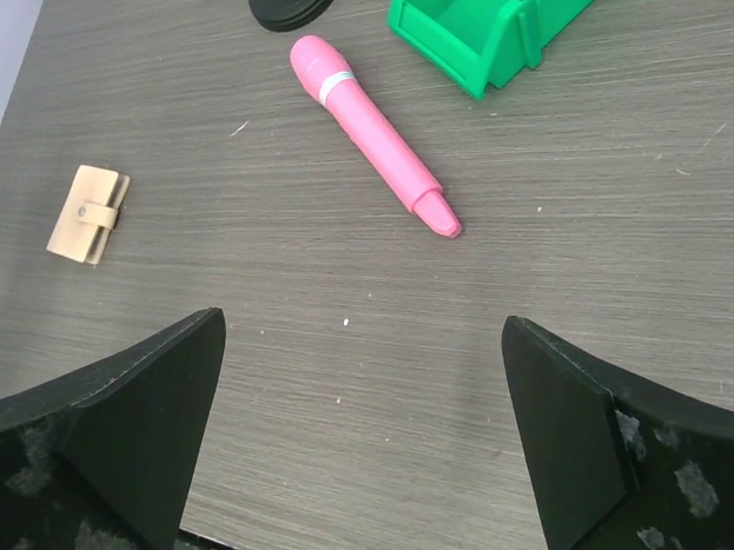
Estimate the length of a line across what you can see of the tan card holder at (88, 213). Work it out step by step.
Actual size ≈ 10.2 cm
Edges: (71, 258), (107, 170)
Apparent size = sqrt((107 - 71)^2 + (258 - 170)^2) = 95 px
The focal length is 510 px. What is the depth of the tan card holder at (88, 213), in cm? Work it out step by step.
Distance from the camera = focal length * actual size / apparent size = 510 * 10.2 / 95 = 54.8 cm
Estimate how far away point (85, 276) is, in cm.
54.6
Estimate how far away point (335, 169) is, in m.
0.456
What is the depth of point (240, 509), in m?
0.407
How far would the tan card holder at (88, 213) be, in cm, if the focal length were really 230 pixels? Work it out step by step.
Distance from the camera = focal length * actual size / apparent size = 230 * 10.2 / 95 = 24.7 cm
